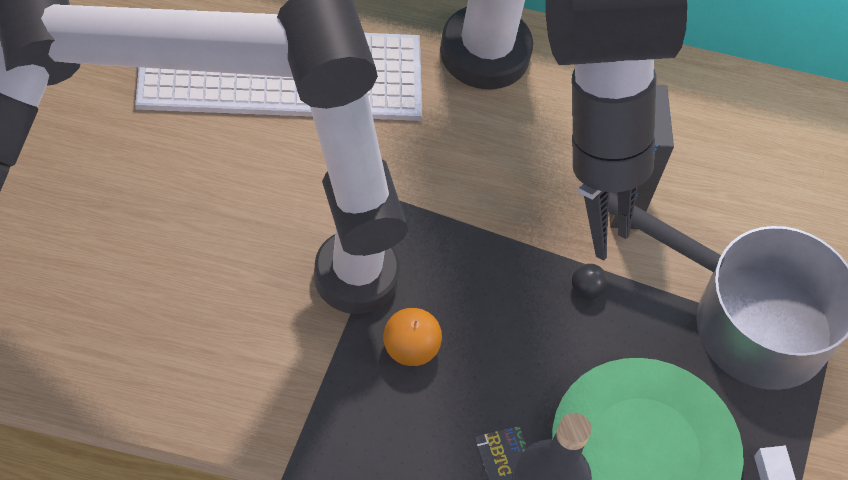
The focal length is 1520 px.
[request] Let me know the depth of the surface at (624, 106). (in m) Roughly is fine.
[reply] 1.3m
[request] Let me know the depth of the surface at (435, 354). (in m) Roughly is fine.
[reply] 1.7m
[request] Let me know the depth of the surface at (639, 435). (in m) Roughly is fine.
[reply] 1.7m
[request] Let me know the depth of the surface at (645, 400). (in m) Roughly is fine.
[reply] 1.8m
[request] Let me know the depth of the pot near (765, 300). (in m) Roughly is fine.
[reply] 1.8m
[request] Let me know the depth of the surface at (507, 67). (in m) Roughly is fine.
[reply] 1.9m
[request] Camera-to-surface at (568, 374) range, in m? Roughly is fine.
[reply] 1.8m
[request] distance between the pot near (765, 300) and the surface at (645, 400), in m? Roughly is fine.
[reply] 0.2m
